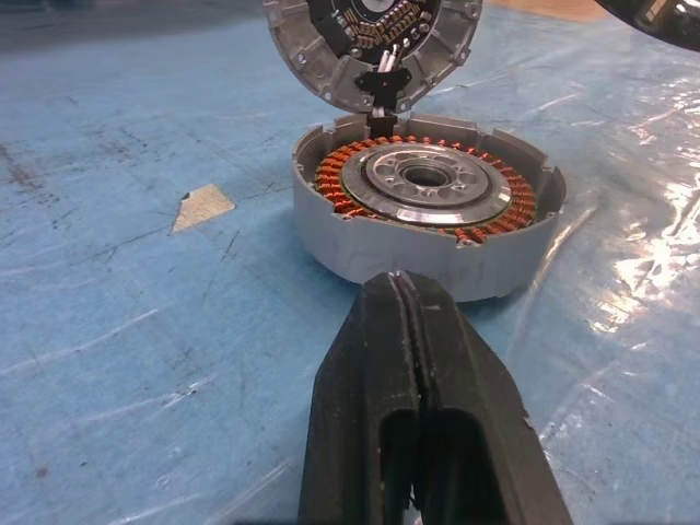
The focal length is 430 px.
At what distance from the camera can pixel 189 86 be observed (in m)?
0.294

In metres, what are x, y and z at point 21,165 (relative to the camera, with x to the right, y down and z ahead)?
(-0.157, -0.048, 0.204)

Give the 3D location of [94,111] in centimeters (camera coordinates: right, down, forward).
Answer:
(-15.3, -9.2, 25.6)

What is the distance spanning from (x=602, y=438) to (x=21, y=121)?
308 millimetres

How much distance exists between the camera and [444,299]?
0.268ft

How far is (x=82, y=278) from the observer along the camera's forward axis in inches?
5.72

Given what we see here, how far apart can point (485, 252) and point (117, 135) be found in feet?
0.685

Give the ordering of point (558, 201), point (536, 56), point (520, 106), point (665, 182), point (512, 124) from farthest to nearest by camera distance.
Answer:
point (536, 56)
point (520, 106)
point (512, 124)
point (665, 182)
point (558, 201)

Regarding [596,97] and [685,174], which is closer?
[685,174]

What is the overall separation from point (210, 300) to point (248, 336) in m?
0.021

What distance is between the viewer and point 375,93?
6.95 inches

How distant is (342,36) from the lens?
0.549ft

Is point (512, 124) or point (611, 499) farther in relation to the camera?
point (512, 124)

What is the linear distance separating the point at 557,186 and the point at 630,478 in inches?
3.59

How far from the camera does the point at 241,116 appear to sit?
0.847ft

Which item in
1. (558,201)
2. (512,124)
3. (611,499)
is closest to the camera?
(611,499)

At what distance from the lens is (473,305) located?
14.3 cm

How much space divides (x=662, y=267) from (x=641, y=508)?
10.2 centimetres

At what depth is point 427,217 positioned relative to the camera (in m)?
0.133

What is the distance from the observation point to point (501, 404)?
6.2 cm

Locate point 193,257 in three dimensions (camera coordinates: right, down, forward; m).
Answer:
(-0.057, -0.003, 0.156)

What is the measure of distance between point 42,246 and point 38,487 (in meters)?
0.097
